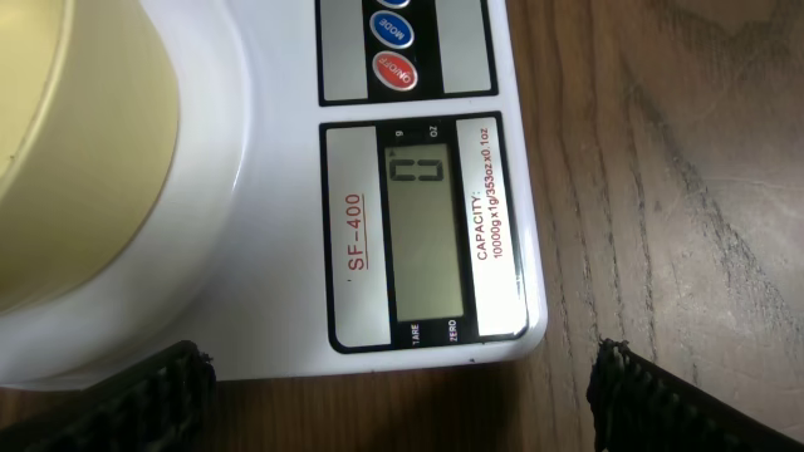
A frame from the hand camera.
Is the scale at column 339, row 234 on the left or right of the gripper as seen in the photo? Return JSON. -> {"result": "left"}
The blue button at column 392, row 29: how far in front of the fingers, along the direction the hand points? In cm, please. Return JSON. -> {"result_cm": 8}
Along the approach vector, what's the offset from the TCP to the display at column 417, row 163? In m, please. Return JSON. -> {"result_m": 0.05}
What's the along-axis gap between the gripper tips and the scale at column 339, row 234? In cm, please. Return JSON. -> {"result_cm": 4}
